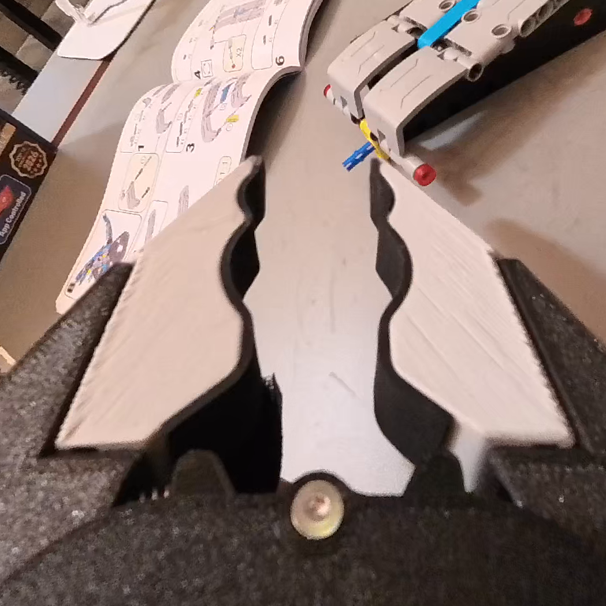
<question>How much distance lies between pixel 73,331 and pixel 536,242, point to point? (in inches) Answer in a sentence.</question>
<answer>distance from pixel 73,331 to pixel 536,242 is roughly 5.6 in</answer>
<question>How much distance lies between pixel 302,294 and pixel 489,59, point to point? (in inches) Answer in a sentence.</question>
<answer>distance from pixel 302,294 to pixel 489,59 is roughly 4.7 in</answer>
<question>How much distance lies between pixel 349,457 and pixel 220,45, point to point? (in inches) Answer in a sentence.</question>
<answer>distance from pixel 349,457 to pixel 220,45 is roughly 10.6 in</answer>
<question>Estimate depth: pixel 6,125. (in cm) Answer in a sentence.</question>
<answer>From where the picture was taken, pixel 6,125 is about 37.3 cm away.</answer>
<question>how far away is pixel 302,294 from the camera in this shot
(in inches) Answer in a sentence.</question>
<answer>The range from the camera to pixel 302,294 is 8.2 in.</answer>
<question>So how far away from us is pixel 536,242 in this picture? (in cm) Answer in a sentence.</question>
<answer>Pixel 536,242 appears at a camera distance of 15.6 cm.</answer>
